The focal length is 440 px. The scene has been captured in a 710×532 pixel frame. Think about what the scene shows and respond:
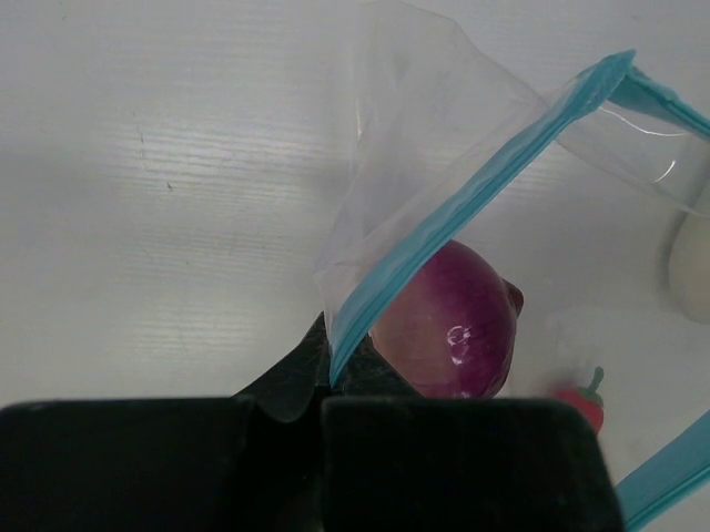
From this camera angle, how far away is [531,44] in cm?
23.8

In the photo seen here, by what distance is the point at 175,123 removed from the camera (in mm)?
238

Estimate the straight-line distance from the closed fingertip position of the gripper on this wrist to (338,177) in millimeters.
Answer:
121

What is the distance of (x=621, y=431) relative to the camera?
0.290 meters

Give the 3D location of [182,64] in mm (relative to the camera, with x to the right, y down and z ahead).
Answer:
(-95, -112, 232)

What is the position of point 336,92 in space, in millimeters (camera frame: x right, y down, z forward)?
(-12, -99, 238)

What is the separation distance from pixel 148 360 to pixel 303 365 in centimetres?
20.9

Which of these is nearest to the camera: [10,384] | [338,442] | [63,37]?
[338,442]

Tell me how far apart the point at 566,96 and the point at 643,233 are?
0.097 metres

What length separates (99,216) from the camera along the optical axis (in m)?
0.246

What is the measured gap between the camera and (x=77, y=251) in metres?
0.250

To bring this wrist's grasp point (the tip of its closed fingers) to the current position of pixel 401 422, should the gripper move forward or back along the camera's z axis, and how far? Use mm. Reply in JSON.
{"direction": "back", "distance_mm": 116}

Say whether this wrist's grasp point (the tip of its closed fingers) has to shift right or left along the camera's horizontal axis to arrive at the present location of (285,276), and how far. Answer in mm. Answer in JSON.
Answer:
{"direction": "left", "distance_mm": 37}

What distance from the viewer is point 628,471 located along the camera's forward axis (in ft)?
0.973

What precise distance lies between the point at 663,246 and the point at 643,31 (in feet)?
0.409

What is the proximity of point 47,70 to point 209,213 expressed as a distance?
0.111 m

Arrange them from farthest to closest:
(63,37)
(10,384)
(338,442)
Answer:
(10,384)
(63,37)
(338,442)

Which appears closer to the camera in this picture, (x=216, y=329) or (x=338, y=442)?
(x=338, y=442)

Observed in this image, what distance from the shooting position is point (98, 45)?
22.8 centimetres

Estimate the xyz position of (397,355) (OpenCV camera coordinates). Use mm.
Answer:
(14, 29, 152)

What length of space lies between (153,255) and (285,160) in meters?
0.095

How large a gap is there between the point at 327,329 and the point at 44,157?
217mm

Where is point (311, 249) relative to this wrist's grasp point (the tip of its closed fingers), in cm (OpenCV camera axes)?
(-2.2, -2.9, 10.6)

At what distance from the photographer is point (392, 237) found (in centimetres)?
25.7

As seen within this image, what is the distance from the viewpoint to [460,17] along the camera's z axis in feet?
0.767

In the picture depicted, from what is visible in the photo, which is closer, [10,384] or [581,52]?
[581,52]

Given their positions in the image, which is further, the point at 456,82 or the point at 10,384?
the point at 10,384
